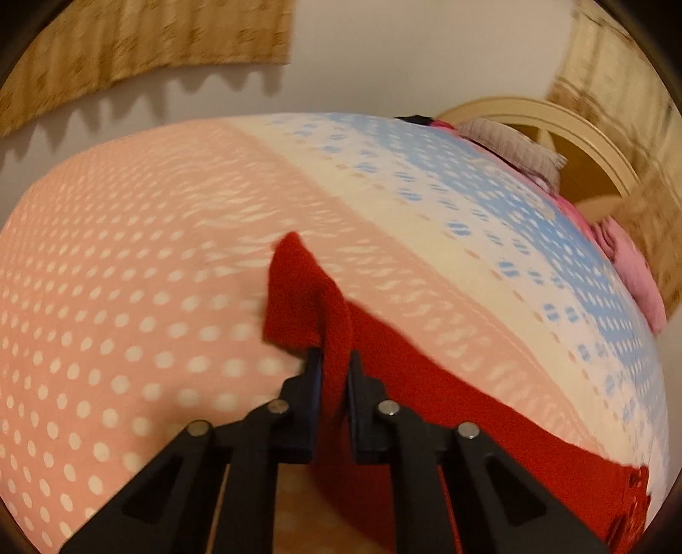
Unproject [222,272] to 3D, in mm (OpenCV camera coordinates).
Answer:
(-66, -11, 149)

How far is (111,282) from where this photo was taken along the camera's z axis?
123 mm

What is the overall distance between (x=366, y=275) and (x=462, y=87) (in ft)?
5.79

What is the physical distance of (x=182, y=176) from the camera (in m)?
0.21

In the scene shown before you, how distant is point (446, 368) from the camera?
0.463ft

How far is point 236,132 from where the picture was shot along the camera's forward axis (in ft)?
1.06

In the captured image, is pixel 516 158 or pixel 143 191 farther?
pixel 516 158

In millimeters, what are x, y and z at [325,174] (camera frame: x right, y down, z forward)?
(-8, -129, 269)

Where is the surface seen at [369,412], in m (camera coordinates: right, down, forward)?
(0.012, 0.037, 0.075)

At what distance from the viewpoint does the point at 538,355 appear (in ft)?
0.53

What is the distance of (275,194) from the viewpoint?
21.9 centimetres

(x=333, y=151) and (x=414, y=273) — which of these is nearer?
(x=414, y=273)

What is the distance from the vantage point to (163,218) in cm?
17.0

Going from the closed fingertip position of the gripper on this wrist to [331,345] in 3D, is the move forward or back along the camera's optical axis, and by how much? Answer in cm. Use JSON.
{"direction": "back", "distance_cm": 2.6}

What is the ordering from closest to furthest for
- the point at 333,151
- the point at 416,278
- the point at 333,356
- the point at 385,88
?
the point at 333,356 < the point at 416,278 < the point at 333,151 < the point at 385,88

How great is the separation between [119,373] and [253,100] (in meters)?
1.42

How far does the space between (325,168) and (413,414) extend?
10.96 inches

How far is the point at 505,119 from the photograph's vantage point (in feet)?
3.40

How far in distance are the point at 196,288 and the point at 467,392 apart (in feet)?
0.55

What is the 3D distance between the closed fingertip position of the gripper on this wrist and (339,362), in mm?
33

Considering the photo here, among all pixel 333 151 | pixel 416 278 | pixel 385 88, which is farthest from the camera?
pixel 385 88

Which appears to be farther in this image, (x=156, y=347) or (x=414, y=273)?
(x=414, y=273)

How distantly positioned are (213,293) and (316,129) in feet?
1.24

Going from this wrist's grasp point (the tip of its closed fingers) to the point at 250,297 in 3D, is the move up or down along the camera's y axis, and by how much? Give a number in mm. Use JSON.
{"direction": "up", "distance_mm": 32}

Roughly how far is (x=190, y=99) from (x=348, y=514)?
4.575ft

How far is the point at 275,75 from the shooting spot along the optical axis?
0.99 meters

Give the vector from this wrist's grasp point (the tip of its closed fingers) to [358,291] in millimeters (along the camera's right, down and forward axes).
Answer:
(17, -35, 35)
